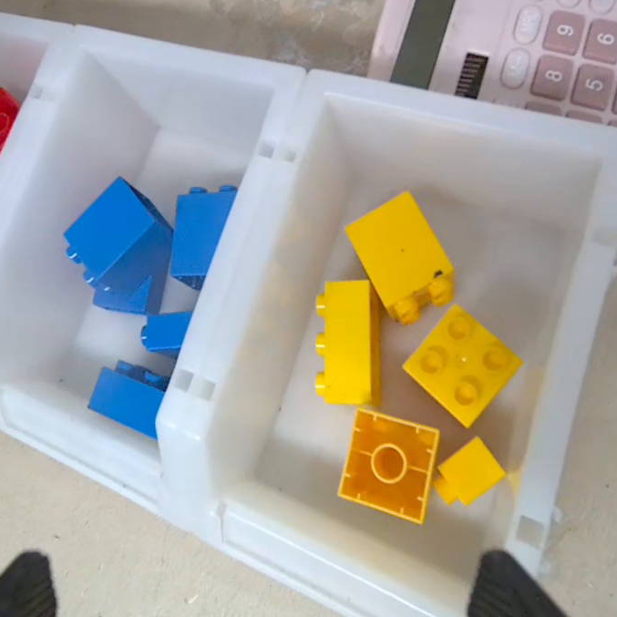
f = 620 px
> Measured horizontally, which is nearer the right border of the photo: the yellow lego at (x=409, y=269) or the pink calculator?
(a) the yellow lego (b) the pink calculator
b
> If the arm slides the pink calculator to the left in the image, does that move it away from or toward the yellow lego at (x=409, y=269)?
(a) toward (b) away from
a
